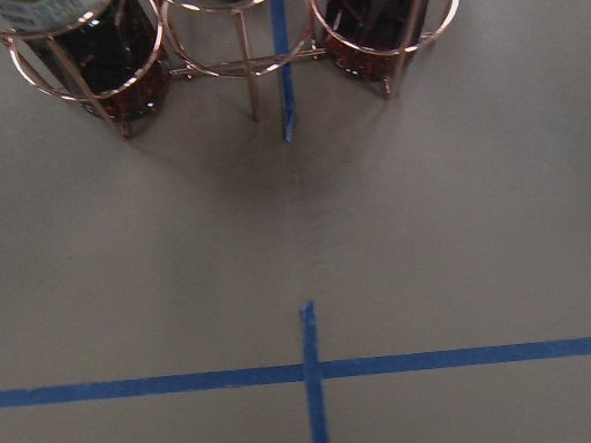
Prompt: From this vantage point, how far off is the point at (97, 74)? Use a full sentence.
Response: From the lens, the point at (97, 74) is about 11.5 in away.

Prompt: Find the depth of the point at (495, 262). Use a full sentence.
Response: The z-distance from the camera to the point at (495, 262) is 12.8 in.

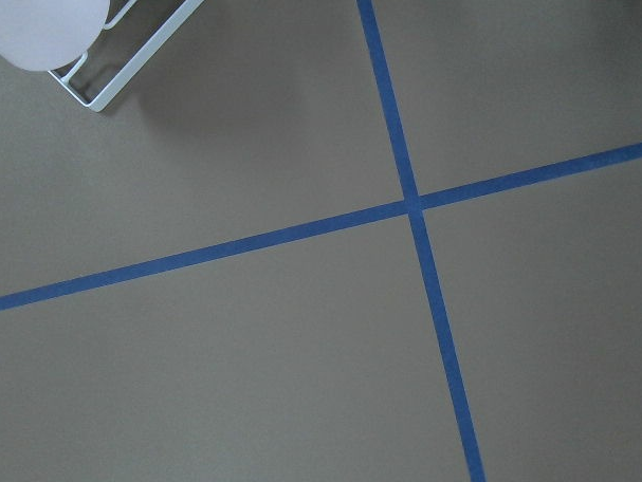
Prompt: From this vantage point, how far off is the point at (511, 154)? Use a full sentence.
Response: From the lens, the point at (511, 154) is about 13.2 in away.

Prompt: Find the depth of the point at (418, 150). Use a full sentence.
Response: The z-distance from the camera to the point at (418, 150) is 13.3 in.

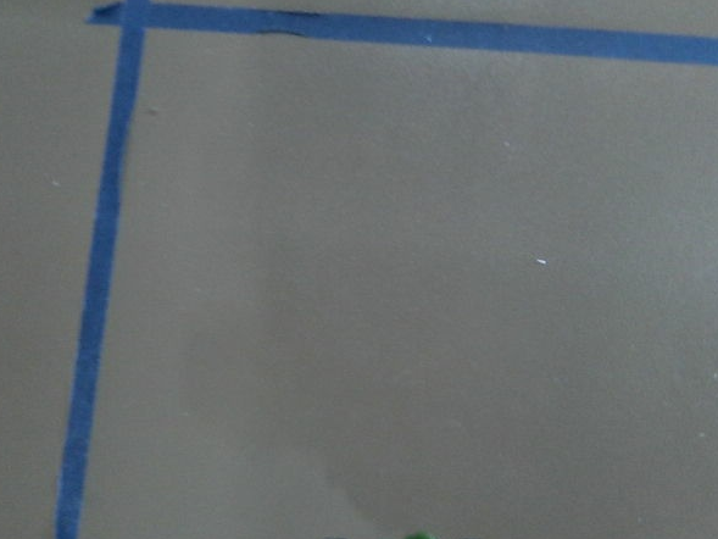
Prompt: From this vantage point, how far off is the point at (662, 154)? Use a full sentence.
Response: From the lens, the point at (662, 154) is about 7.9 in away.

Prompt: Find the depth of the point at (246, 333). Use a full sentence.
Response: The z-distance from the camera to the point at (246, 333) is 8.2 in.

